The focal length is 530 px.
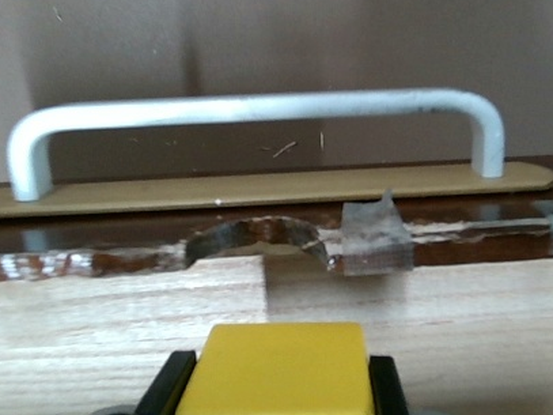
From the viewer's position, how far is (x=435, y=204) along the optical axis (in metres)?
0.13

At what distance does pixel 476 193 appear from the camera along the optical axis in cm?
13.4

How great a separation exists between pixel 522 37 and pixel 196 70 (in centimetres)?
20.1

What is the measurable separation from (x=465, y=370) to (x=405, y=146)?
0.537 ft

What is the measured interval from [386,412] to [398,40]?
24.6 centimetres

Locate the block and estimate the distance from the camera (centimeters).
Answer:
(275, 387), 13.3 centimeters

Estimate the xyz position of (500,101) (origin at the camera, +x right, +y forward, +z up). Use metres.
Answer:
(0.143, 0.323, 0.068)

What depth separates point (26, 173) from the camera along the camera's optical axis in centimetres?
14.4

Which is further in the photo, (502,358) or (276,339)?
(502,358)

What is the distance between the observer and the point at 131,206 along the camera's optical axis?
0.14m

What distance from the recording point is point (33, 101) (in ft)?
1.08

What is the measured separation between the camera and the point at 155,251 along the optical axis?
4.78 inches

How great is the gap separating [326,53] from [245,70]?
50 millimetres

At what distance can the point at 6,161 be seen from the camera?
347 millimetres

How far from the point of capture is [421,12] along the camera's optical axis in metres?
0.30

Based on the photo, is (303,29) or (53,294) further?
(303,29)

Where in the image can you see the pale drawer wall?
(451, 317)

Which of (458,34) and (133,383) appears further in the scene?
(458,34)

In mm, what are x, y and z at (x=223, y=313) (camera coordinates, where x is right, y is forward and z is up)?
(-20, 204, -40)

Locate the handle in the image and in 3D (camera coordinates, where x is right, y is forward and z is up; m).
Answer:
(256, 116), at (-0.006, 0.159, 0.028)
